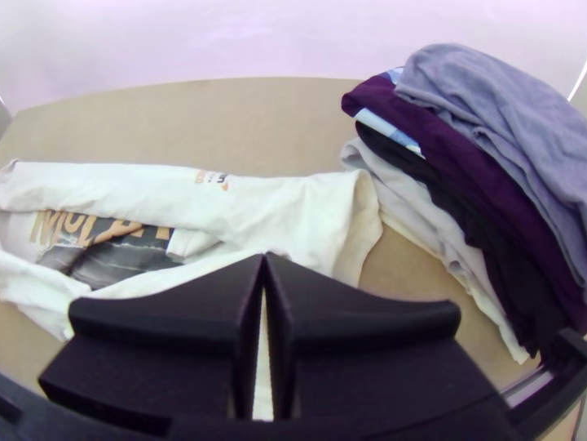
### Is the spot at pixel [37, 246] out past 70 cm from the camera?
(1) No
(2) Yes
1

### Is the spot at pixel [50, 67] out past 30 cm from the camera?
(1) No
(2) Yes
2

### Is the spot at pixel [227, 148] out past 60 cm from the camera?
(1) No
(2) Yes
1

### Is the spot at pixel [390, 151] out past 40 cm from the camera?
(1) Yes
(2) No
2

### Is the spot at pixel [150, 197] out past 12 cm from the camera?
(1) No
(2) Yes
2

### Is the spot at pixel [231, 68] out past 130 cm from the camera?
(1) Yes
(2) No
2

